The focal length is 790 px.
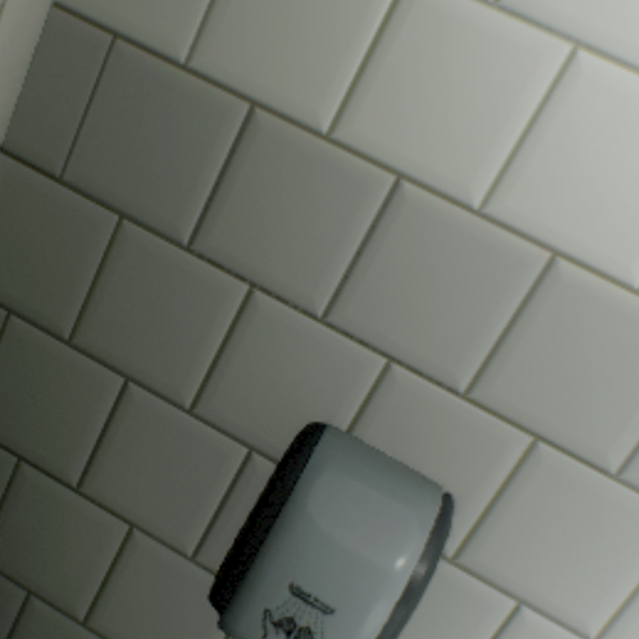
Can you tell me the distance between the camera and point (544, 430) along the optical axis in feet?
4.17

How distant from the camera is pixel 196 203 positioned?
4.24 feet

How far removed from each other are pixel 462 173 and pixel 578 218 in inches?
6.8

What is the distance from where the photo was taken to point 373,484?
1.22 meters

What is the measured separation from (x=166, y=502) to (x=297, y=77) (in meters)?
0.74

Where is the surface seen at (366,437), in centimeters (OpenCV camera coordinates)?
(7, 20, 131)

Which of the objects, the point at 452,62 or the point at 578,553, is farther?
the point at 578,553

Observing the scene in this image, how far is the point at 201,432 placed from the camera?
4.42 feet

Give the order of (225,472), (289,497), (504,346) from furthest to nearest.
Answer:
(225,472)
(504,346)
(289,497)

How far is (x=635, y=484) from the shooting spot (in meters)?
1.27

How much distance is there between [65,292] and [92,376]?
0.16 meters

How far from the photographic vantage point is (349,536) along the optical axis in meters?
1.16

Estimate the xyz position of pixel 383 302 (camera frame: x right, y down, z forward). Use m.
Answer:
(0.09, -0.02, 1.27)

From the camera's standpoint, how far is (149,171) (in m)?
1.29

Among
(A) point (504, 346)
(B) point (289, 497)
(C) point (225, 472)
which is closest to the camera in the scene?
(B) point (289, 497)

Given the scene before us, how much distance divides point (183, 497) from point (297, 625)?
0.34 meters

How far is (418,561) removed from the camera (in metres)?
1.18

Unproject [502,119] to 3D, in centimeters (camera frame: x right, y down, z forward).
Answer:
(25, -28, 122)

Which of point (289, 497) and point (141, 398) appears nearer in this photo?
point (289, 497)

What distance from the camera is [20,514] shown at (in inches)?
56.1

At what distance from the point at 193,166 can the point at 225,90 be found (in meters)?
0.12

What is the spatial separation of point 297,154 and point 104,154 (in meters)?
0.32
